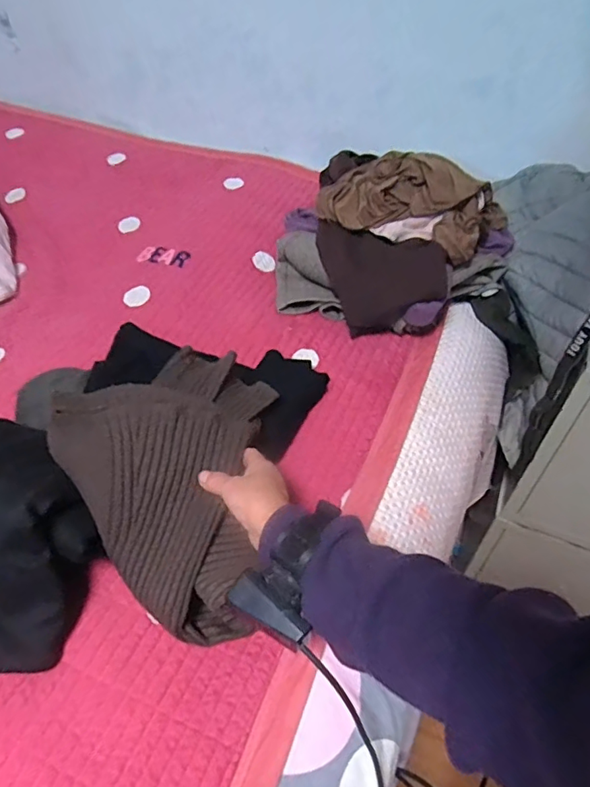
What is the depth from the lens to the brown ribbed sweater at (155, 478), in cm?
54.4
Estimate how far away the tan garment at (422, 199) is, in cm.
79.3
